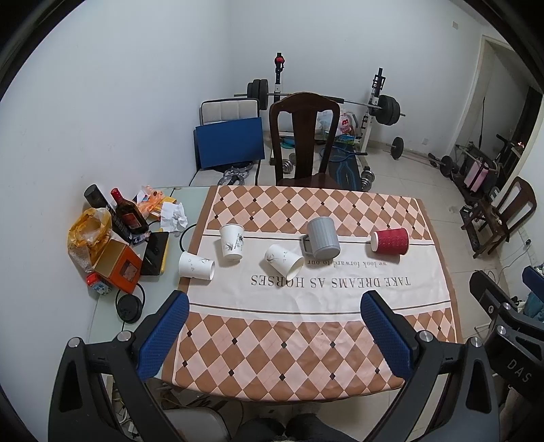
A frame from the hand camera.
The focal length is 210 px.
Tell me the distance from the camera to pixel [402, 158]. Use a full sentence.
In this image, the depth of pixel [402, 158] is roughly 2.3 m.

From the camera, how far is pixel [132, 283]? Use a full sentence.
The distance between the camera and pixel [132, 283] comes out to 0.5 m.

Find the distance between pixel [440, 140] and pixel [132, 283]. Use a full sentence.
As the crow flies, pixel [440, 140] to pixel [132, 283] is 3.6 m.

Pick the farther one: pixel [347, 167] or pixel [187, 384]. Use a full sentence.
Looking at pixel [347, 167] and pixel [187, 384], the one further back is pixel [347, 167].

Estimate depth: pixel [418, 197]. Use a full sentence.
Looking through the camera, pixel [418, 197] is about 1.9 m away.

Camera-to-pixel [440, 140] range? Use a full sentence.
Looking through the camera, pixel [440, 140] is about 2.1 m away.

